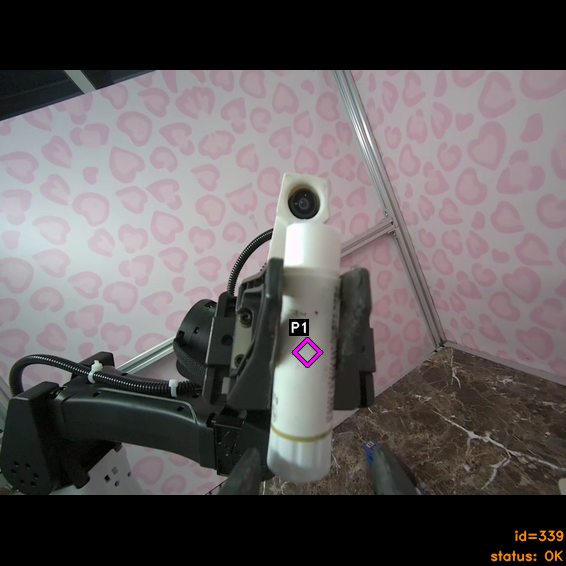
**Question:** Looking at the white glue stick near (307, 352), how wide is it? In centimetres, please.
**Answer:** 2.2

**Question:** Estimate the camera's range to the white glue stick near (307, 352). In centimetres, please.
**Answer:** 8.9

